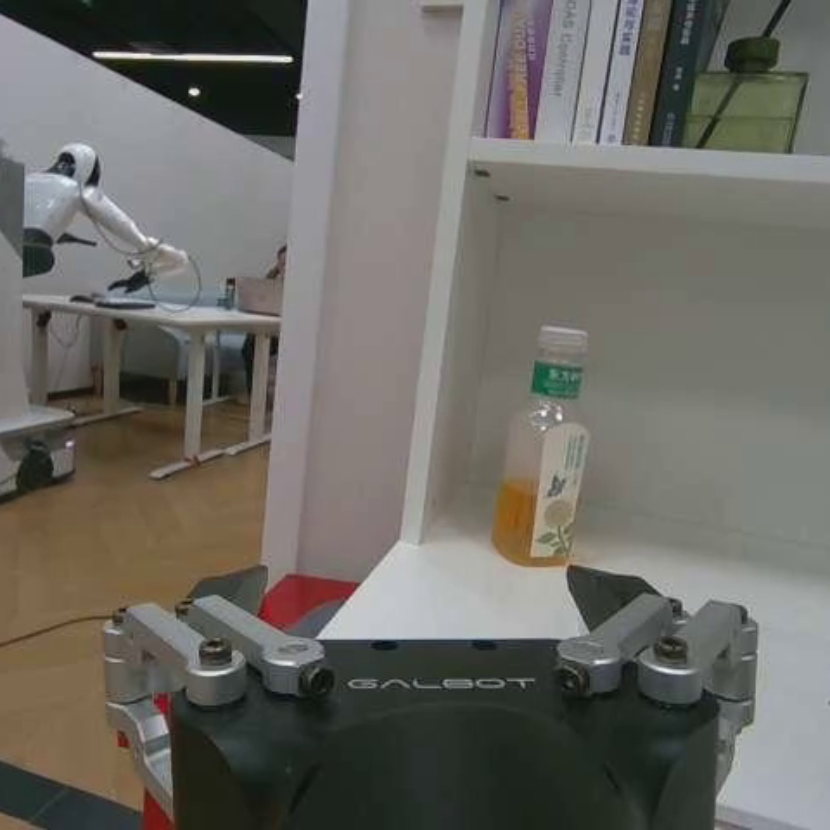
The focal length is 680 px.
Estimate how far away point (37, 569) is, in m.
2.109
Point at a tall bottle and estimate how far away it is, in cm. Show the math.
Location: (549, 441)
Endpoints: (528, 563), (565, 330)
Apparent span = √((565 − 528)² + (563 − 330)²) = 236 px
True span ≈ 20.0 cm
Distance = focal length × true span / apparent span = 680 × 20.0 / 236 = 57.6 cm
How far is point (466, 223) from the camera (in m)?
0.575
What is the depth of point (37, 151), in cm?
400.9
